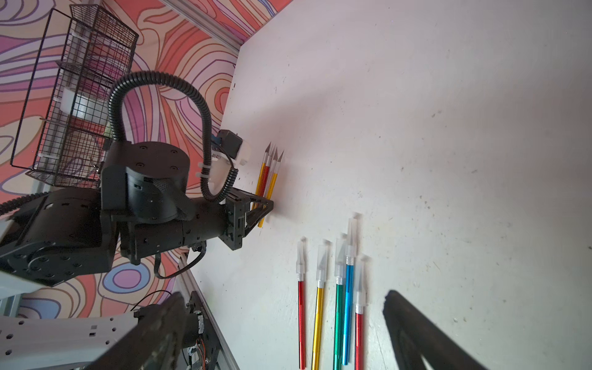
**Question:** Tell me which way, left or right, the TCP should go for the translucent protective cap @ (320, 265).
**Answer:** That's right.

**Question:** Give the along-axis distance from the fingertip plane to the translucent protective cap @ (320, 265). Answer in centimetres.
**Answer:** 13.0 centimetres forward.

